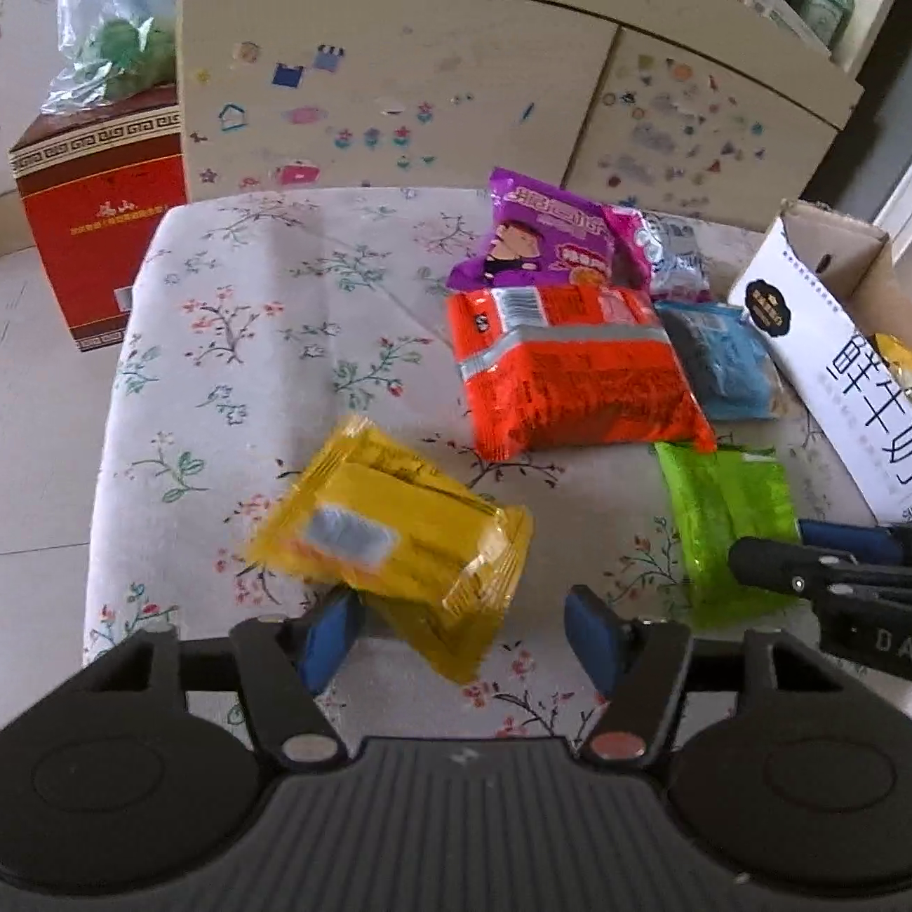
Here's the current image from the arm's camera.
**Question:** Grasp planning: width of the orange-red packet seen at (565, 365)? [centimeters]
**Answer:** 9.4cm

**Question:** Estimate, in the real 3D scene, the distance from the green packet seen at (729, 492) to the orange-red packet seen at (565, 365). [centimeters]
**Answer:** 8.8cm

